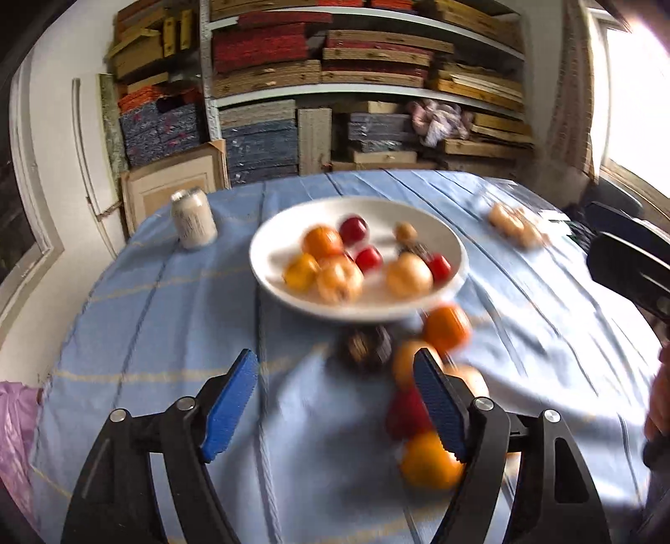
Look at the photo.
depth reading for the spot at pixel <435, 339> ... 7.8 in.
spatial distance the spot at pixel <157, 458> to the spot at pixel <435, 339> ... 10.1 in.
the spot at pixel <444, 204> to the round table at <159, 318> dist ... 21.2 in.
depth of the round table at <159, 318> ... 10.2 in.
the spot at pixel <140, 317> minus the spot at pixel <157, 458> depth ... 4.9 in.
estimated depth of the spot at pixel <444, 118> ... 43.1 in.
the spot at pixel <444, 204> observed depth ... 19.1 in.
